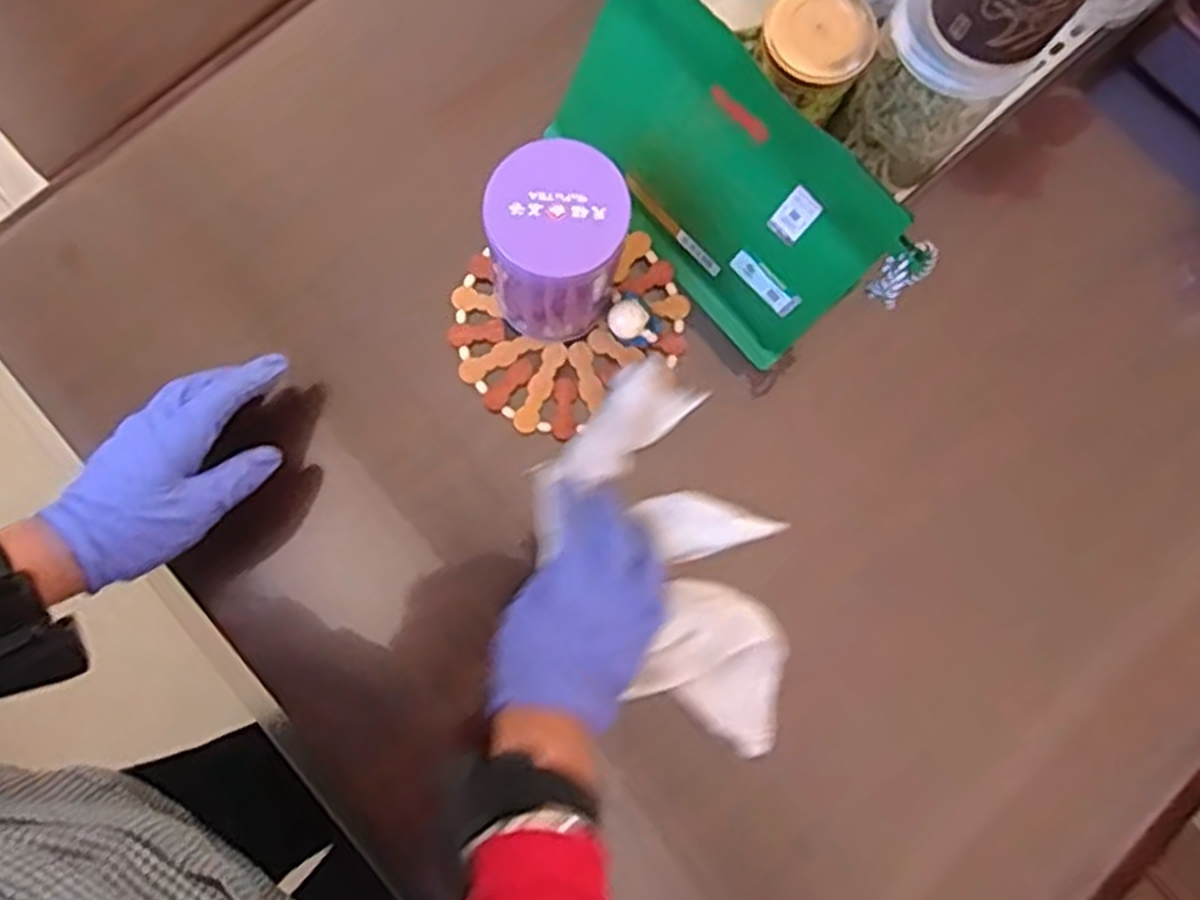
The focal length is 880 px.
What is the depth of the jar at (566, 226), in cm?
54.8
